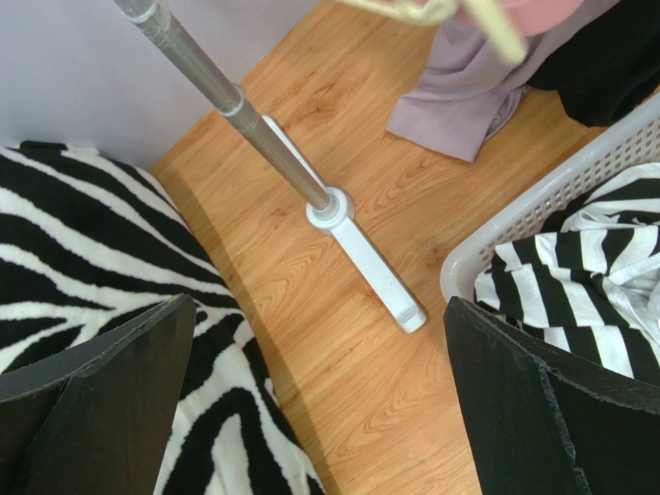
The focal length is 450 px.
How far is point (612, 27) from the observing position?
0.354 meters

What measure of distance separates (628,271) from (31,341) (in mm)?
512

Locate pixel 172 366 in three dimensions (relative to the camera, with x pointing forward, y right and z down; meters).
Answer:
(0.126, -0.045, 0.034)

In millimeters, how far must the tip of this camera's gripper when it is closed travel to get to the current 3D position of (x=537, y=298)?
282

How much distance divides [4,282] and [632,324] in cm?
55.3

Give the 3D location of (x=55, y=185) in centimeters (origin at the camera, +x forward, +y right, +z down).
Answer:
(49.9, -31.2, -7.0)

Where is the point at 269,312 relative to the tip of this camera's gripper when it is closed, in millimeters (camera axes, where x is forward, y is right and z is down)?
(442, -77, 66)

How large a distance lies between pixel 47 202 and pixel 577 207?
53.8 centimetres

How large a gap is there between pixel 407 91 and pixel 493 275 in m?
0.300

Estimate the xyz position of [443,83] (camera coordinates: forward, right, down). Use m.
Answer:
(0.499, 0.126, -0.182)

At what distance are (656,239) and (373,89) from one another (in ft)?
1.287

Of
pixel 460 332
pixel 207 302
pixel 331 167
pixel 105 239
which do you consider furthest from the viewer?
pixel 331 167

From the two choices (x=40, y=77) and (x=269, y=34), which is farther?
(x=269, y=34)

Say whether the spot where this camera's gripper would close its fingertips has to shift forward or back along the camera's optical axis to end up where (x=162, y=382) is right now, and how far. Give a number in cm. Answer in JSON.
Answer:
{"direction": "back", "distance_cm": 3.1}

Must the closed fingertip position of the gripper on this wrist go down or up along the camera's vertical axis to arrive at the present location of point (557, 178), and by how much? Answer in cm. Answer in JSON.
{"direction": "up", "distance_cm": 8.0}

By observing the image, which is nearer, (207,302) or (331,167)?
(207,302)

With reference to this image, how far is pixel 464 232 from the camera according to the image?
519 mm

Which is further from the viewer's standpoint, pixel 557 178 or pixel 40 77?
pixel 40 77

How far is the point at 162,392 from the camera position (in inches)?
4.65

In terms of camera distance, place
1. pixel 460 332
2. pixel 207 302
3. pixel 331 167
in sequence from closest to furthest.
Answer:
pixel 460 332
pixel 207 302
pixel 331 167

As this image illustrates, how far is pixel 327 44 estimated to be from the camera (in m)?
0.666

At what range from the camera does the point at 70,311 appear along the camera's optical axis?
16.57 inches

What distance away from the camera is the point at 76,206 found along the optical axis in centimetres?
49.3

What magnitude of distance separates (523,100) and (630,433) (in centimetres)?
54.2

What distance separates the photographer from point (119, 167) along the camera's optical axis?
59.1 centimetres

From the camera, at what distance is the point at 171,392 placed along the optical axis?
12.5cm

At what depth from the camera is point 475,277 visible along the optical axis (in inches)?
16.60
